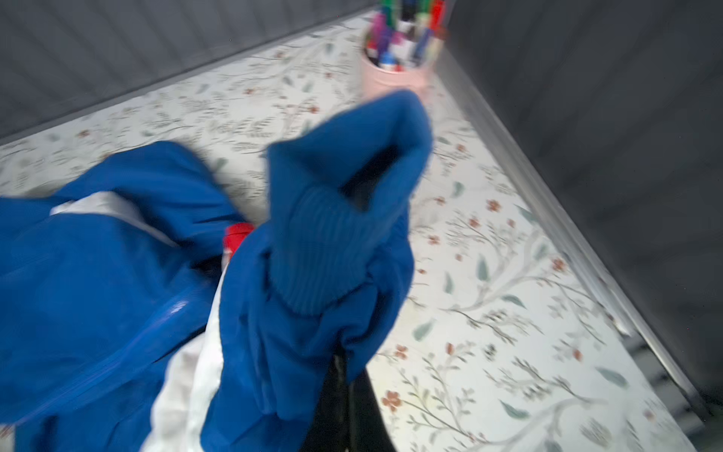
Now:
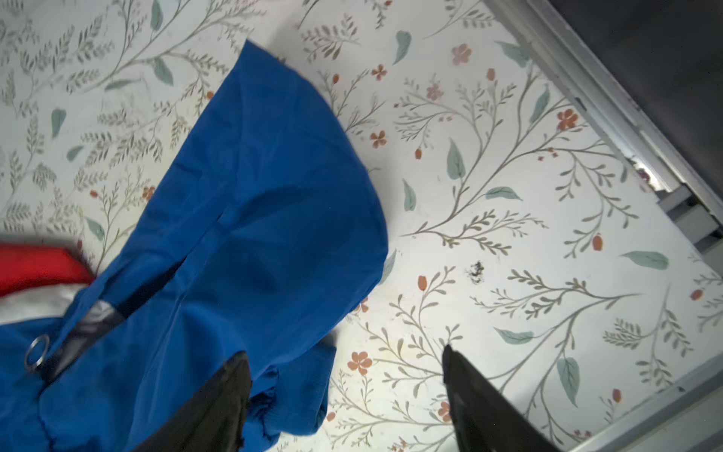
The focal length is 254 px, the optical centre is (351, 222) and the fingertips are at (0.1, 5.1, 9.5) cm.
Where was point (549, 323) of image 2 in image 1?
[541, 407]
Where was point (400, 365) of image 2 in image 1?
[423, 412]
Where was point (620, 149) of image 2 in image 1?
[593, 294]
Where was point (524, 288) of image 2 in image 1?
[524, 374]
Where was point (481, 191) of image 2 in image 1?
[497, 294]
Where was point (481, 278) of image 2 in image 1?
[492, 357]
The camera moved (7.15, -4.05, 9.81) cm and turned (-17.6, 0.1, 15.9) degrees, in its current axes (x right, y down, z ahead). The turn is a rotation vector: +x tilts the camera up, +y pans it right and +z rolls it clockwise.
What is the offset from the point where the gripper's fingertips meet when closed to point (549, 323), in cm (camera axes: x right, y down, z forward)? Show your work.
Match in image 1: (541, 407)
Lens distortion: small, but non-square pixels can throw off triangulation
Depth by eye: about 19.8 cm
Right of the camera: about 15.6 cm
Down from the camera: about 7.4 cm
Offset = (right, down, depth) - fingertips = (15.6, 7.4, 19.8) - (0.1, 5.1, 9.5) = (15.5, 2.3, 10.3) cm
Between the fingers? no
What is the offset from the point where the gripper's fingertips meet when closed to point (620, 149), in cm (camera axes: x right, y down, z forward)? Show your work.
Match in image 1: (593, 294)
Lens distortion: small
Corrected for the turn = (593, 294) rotated by (17.6, -0.1, -15.9) degrees = (592, 147)
Parallax in x = 592 - 620 = -28 px
Pixels from centre = 592 - 351 = 241 px
Depth = (focal length * move right - pixels from centre * move ahead) / parallax = (254 * 7.15 - 241 * 9.81) / (-28) = (1816.1 - 2364.21) / (-28) = -548.11 / (-28) = 19.6 cm
Right of the camera: about 20.8 cm
Down from the camera: about -5.3 cm
Offset = (right, down, depth) - fingertips = (20.8, -5.3, 19.6) - (0.1, 5.1, 9.5) = (20.7, -10.4, 10.1) cm
Between the fingers? no
